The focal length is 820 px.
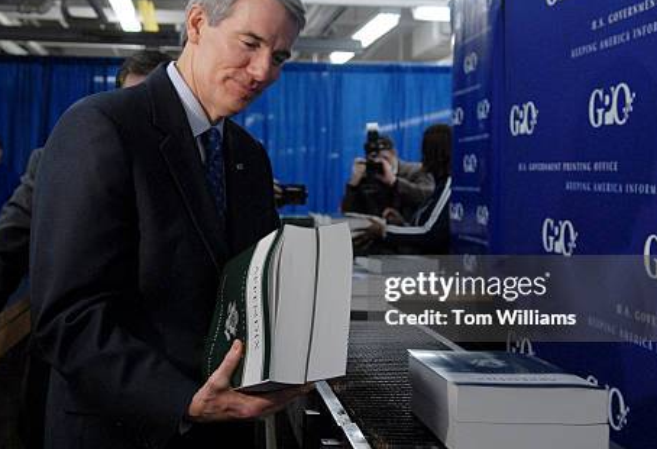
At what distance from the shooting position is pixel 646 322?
63.0 inches

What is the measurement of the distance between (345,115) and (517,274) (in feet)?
20.9

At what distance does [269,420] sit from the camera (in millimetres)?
2062

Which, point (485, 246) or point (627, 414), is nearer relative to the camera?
point (627, 414)

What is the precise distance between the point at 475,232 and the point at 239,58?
2355 millimetres

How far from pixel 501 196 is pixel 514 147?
173mm

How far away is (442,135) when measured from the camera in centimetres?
391

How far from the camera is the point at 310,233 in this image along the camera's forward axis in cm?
91

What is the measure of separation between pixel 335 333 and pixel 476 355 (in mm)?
370

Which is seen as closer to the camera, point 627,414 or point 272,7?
point 272,7

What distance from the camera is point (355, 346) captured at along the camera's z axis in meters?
1.69

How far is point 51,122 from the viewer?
8.05 meters

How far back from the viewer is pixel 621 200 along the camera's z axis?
1.68 m

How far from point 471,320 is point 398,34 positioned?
345 inches

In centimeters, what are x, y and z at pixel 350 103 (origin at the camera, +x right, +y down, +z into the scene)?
(23, -124, 845)

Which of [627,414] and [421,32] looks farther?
[421,32]

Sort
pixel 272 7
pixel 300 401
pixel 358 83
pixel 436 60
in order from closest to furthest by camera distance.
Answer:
pixel 272 7
pixel 300 401
pixel 358 83
pixel 436 60

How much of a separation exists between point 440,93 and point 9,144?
14.5 ft

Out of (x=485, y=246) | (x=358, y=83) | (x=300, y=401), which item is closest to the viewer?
(x=300, y=401)

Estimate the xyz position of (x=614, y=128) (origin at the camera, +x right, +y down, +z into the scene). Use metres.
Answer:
(0.58, -0.20, 1.70)

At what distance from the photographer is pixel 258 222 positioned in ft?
4.07

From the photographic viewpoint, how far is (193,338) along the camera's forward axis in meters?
1.11

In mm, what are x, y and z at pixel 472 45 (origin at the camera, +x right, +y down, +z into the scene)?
(600, -746, 3442)
